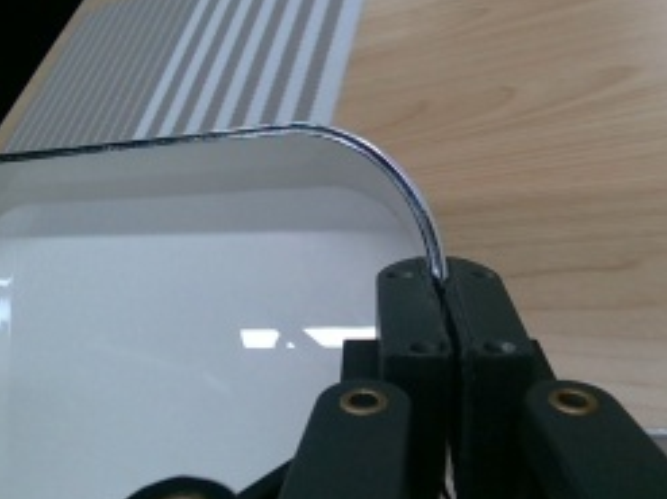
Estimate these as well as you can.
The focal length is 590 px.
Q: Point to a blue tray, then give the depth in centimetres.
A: Can't see any blue tray
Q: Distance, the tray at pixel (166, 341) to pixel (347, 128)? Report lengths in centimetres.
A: 16.5 cm
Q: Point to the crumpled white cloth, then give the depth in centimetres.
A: Crumpled white cloth not visible
